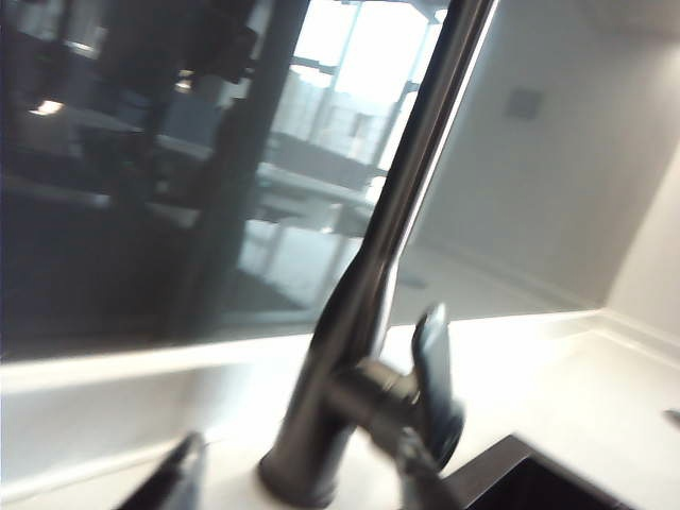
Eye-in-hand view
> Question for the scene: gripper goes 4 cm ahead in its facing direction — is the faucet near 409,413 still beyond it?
Yep
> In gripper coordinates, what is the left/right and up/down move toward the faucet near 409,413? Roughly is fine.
4 cm right; 9 cm down
